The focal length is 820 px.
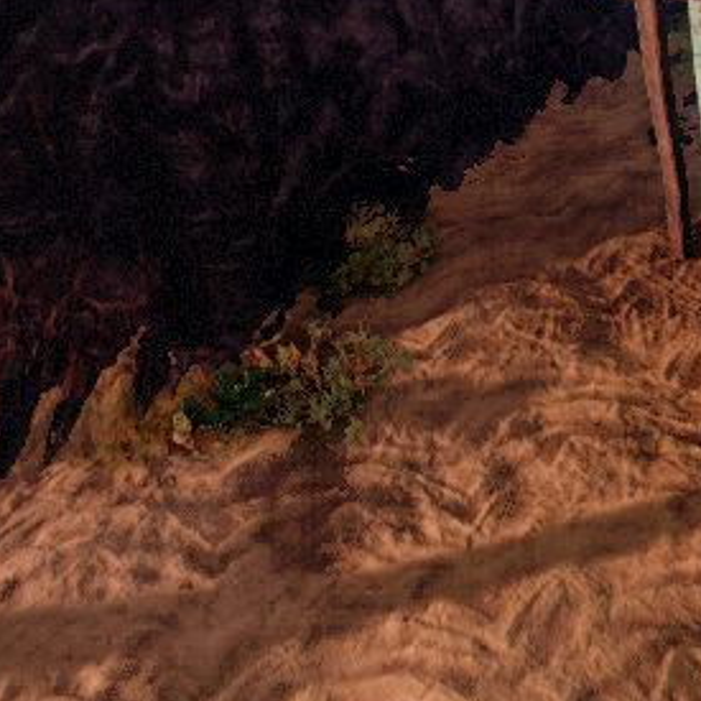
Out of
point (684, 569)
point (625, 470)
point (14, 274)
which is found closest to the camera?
point (684, 569)

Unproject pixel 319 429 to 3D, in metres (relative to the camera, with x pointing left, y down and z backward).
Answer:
(0.18, 0.46, -5.62)

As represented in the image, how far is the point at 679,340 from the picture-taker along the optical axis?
5389 millimetres

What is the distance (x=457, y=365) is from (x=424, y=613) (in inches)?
72.1

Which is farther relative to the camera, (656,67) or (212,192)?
(212,192)

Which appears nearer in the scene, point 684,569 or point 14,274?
point 684,569

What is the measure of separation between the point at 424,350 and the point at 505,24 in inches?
206

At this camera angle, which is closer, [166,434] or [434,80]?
[166,434]

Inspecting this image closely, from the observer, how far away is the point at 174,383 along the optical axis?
20.0 ft

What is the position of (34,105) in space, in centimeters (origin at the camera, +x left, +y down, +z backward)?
(258, -203, -666)

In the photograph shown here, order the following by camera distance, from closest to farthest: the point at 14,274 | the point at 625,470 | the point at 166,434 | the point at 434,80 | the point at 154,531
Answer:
the point at 625,470 → the point at 154,531 → the point at 166,434 → the point at 14,274 → the point at 434,80

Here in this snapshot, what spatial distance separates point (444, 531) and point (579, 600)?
0.84m

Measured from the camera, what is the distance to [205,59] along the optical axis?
704 centimetres

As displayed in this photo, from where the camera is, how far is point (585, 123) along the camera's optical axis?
27.7 ft

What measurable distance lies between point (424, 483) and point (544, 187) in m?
3.49

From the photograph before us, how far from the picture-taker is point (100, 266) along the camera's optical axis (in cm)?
642

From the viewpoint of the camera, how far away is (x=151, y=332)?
20.4 ft

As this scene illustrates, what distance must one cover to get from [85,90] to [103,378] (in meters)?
2.45

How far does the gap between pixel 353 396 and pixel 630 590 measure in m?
2.28

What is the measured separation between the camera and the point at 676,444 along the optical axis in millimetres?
4681

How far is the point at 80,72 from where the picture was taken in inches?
266

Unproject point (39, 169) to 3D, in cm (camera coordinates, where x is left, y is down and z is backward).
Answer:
(247, -149, -660)

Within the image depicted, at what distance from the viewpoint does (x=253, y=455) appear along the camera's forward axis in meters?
5.44
